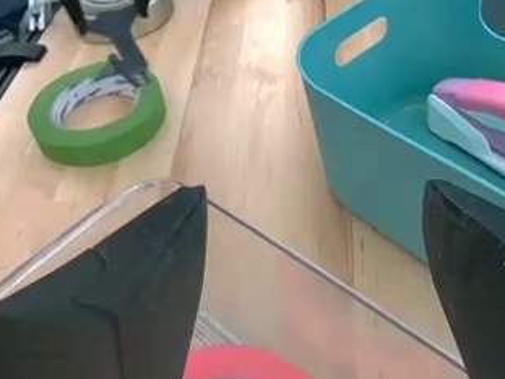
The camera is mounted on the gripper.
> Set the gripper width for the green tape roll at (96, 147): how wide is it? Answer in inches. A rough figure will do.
4 inches
